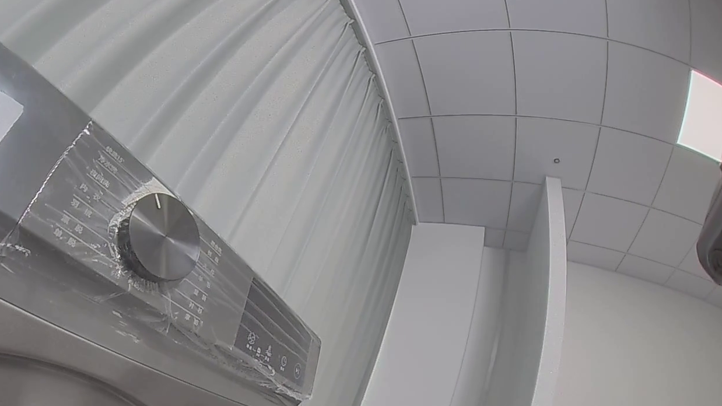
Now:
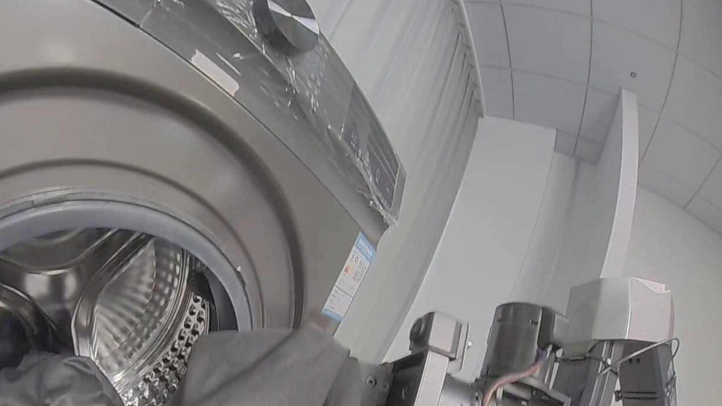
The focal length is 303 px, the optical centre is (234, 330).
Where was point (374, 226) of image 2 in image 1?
out of view
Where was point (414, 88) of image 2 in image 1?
[348, 212]
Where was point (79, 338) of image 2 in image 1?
out of view
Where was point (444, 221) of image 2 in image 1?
[383, 329]
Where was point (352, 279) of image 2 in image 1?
out of view
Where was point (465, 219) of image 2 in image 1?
[403, 324]
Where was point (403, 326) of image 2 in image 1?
out of view
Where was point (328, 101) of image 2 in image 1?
[217, 313]
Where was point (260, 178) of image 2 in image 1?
out of view
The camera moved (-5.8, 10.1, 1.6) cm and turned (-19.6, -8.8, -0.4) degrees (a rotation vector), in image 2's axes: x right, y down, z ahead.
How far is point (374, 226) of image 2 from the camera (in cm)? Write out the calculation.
Same point in image 1: out of view, so can't triangulate
Depth ≈ 35.2 cm
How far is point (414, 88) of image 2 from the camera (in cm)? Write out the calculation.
Same point in image 1: (348, 212)
Lens distortion: too large to triangulate
Depth ≈ 114.3 cm
